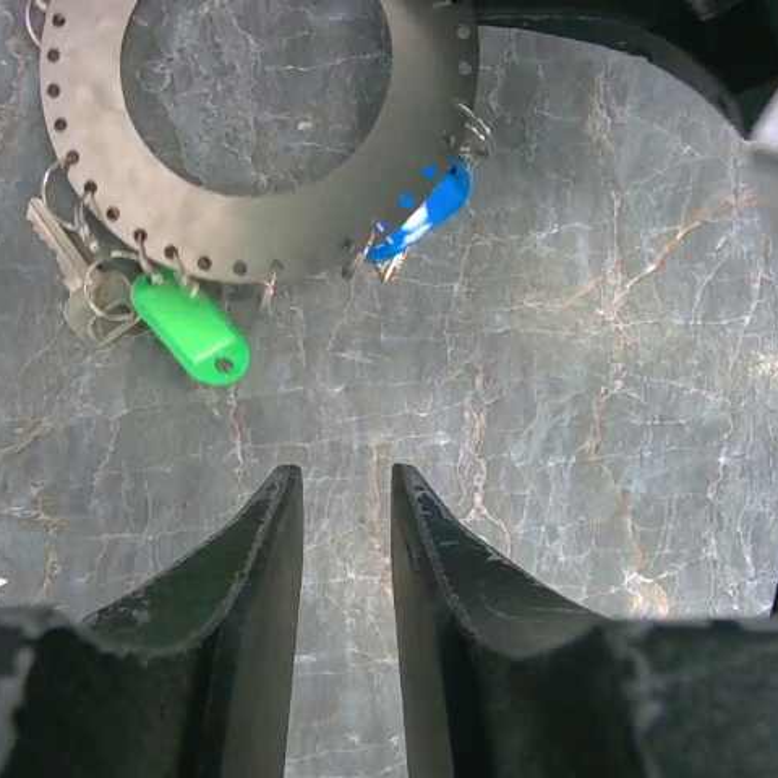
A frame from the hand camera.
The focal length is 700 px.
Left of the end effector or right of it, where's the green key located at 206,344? From what I can see, left.
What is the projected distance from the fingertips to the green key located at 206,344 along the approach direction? 74 mm.
